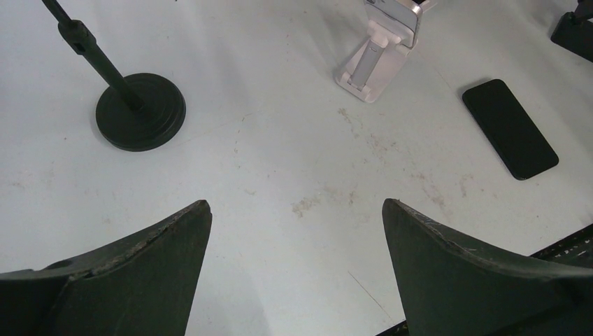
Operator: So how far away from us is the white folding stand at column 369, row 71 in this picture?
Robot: 392 mm.
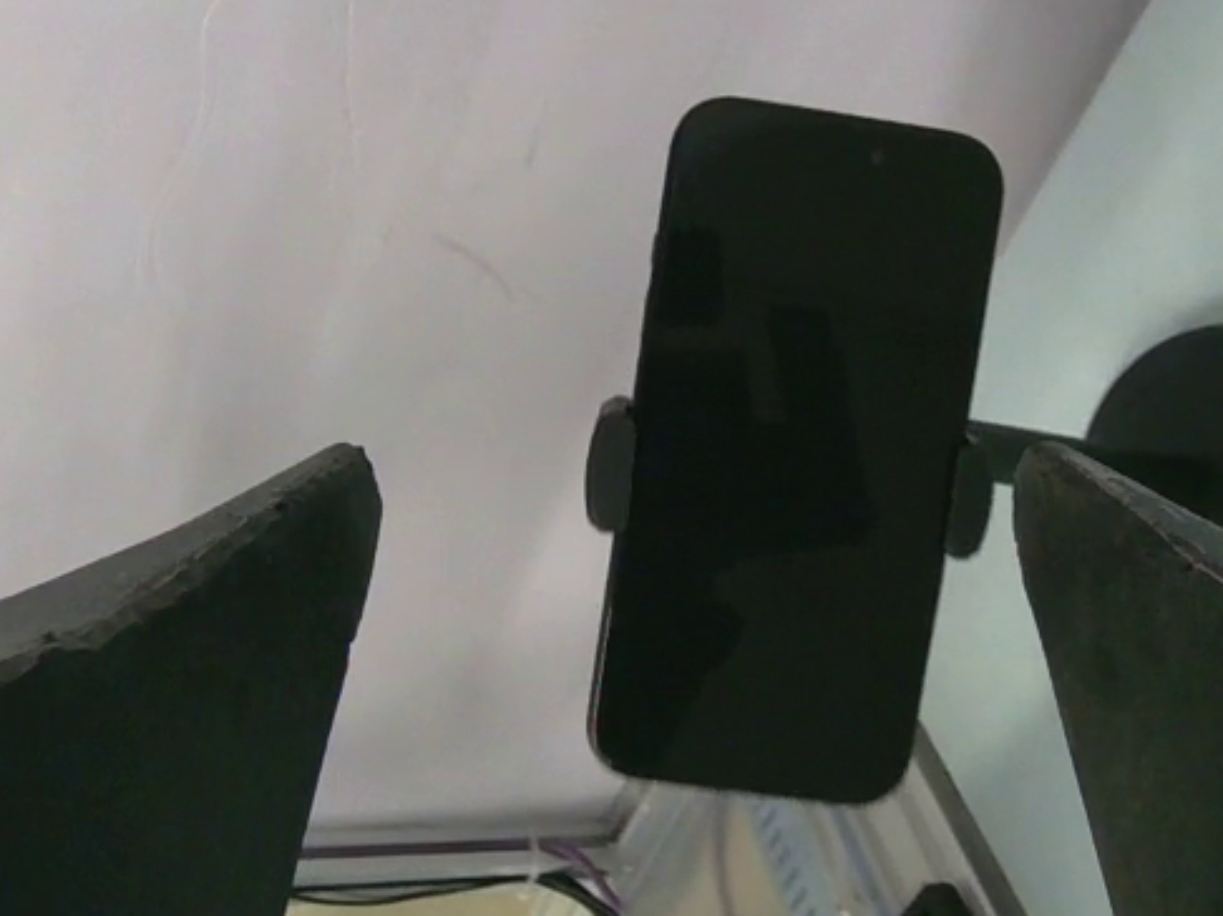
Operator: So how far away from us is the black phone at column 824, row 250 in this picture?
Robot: 227 mm.
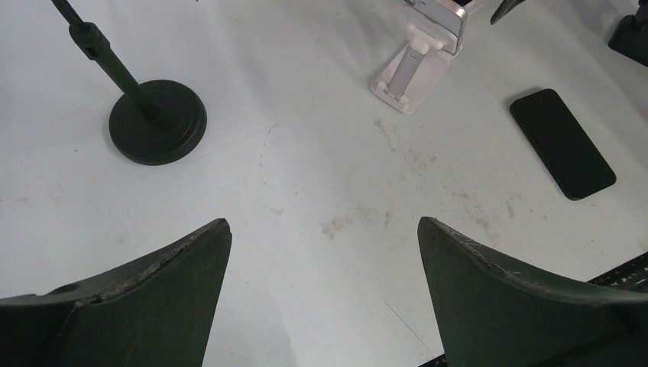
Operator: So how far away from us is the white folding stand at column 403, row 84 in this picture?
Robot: 396 mm.
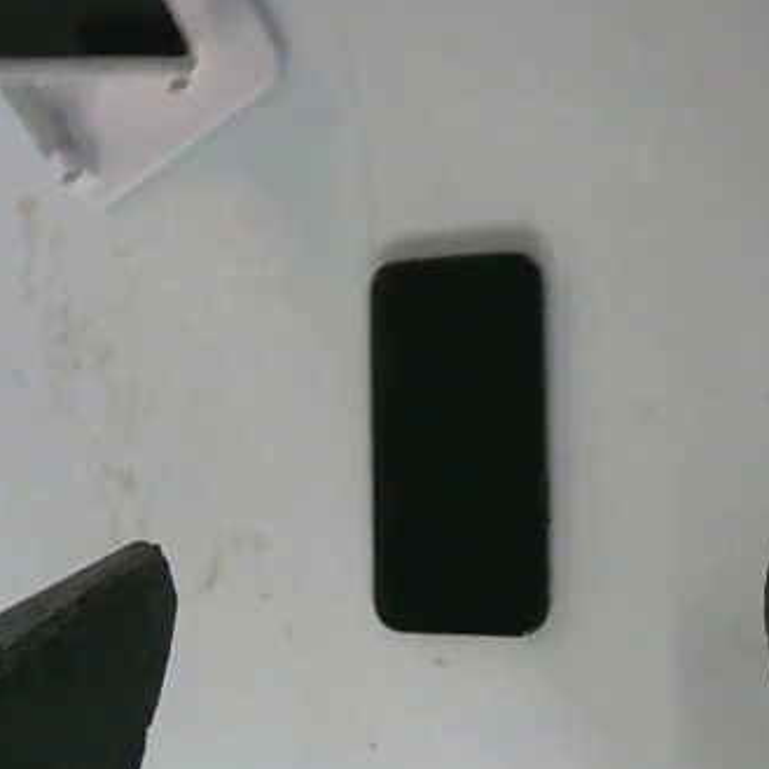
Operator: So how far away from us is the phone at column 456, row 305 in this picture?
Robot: 393 mm.
